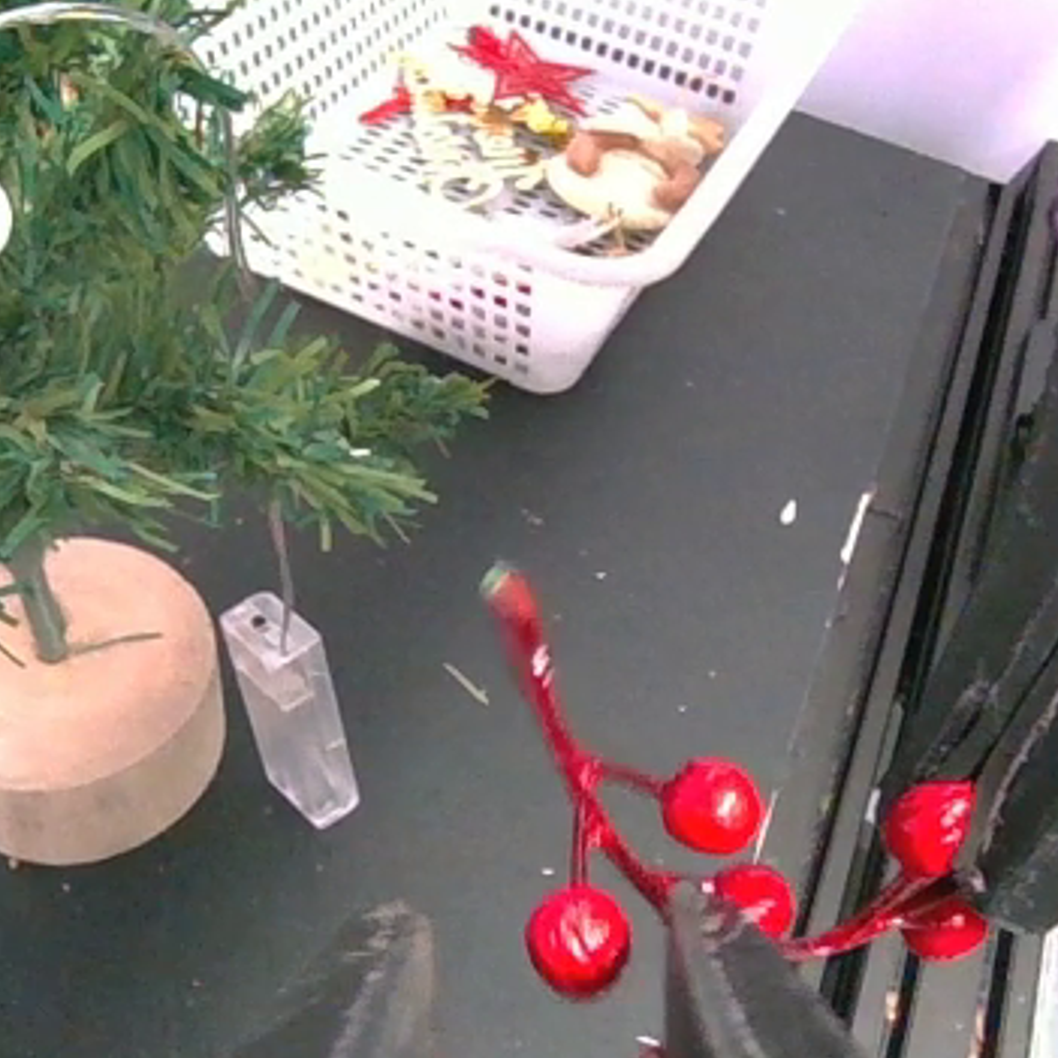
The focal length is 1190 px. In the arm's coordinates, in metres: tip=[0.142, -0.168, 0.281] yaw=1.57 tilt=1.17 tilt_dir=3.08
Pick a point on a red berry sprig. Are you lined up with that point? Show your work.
Red berry sprig: pixel (712, 803)
Where the gripper would land, going straight down: (541, 1002)
Error right in the image ≈ 0.012 m
Error up in the image ≈ 0.012 m
Image right, in the arm's axes = (cos(yaw), sin(yaw)) = (cos(1.57), sin(1.57)) = (0.001, 1.000)
Image up, in the arm's axes = (-sin(yaw), cos(yaw)) = (-1.000, 0.001)
Move = error right · image right + error up · image up = 0.012 · (0.001, 1.000) + 0.012 · (-1.000, 0.001) = (-0.012, 0.012) m
Target = tip + move = (0.142, -0.168) + (-0.012, 0.012) = (0.130, -0.156) m
Length of the move = √((-0.012)² + 0.012²) = 0.017 m
Lined up (within 0.02 m)? 0.017 < 0.02, so yes
